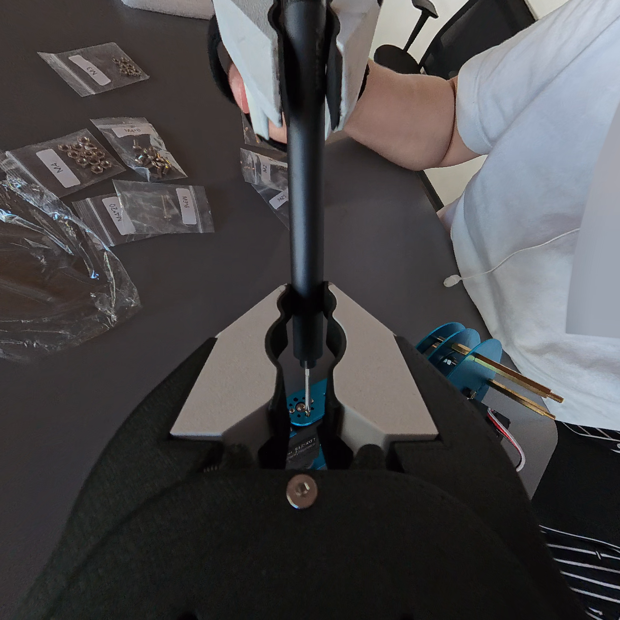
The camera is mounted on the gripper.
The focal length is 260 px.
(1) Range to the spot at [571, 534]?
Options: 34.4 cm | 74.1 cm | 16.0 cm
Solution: 74.1 cm
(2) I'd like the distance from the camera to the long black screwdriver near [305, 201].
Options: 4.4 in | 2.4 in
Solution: 4.4 in
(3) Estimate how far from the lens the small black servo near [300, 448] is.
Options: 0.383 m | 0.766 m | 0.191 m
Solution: 0.191 m
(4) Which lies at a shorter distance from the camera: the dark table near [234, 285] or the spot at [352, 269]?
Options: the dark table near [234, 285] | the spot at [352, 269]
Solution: the dark table near [234, 285]
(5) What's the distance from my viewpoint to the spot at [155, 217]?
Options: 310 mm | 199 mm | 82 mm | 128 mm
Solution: 199 mm
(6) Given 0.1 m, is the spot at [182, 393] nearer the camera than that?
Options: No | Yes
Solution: Yes
